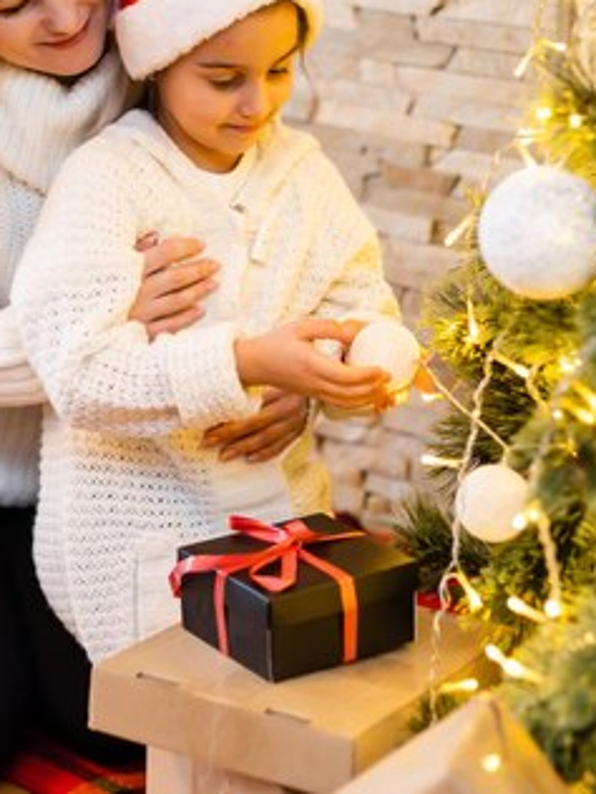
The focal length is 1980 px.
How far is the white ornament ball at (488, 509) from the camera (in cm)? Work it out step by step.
Edge pixels: (492, 464), (492, 544)
Actual size ≈ 5.9 cm
Size in pixels = 544 − 464 = 80 px
Depth = focal length × actual size / size in pixels = 1980 × 5.9 / 80 = 146.0 cm
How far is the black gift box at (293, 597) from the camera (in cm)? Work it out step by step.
Edge pixels: (172, 588), (417, 588)
Actual size ≈ 19.9 cm
Size in pixels = 417 − 172 = 245 px
Depth = focal length × actual size / size in pixels = 1980 × 19.9 / 245 = 160.8 cm
